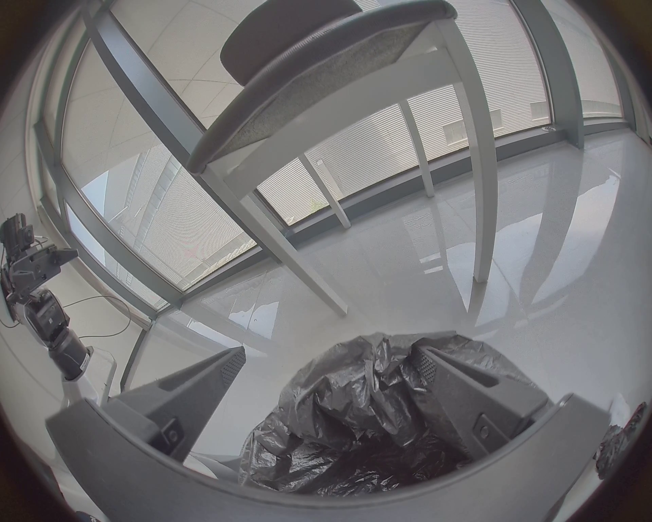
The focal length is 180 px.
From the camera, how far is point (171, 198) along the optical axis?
0.704 metres

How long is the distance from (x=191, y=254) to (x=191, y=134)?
2.546ft

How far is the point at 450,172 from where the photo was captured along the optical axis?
0.508 meters

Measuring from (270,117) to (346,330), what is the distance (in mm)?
421

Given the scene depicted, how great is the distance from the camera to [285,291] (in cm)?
62.2

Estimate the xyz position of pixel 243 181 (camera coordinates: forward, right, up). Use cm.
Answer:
(21.3, -11.0, 10.7)

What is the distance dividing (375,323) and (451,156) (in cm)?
65.0

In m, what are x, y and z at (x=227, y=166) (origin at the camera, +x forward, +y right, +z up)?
(0.222, -0.146, 0.141)

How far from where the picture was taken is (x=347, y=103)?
0.134 metres

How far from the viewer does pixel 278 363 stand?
43.1 cm

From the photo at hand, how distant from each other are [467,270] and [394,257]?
187 mm

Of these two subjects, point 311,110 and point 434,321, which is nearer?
point 311,110

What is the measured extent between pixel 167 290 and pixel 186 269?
0.442 meters

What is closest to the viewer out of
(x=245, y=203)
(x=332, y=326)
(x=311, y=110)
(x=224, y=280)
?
(x=311, y=110)

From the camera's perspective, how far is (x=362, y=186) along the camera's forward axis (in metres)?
0.655

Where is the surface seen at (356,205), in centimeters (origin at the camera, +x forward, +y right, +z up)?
(62.8, 11.5, 20.6)

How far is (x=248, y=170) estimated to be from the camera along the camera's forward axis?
0.200 m

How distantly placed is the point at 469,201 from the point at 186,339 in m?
1.517

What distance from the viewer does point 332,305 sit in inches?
15.57

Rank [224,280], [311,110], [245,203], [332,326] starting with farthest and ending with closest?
[224,280] → [332,326] → [245,203] → [311,110]

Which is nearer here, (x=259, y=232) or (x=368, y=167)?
(x=259, y=232)

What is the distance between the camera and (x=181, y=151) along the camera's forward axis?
0.427 metres

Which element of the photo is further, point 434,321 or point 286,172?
point 286,172
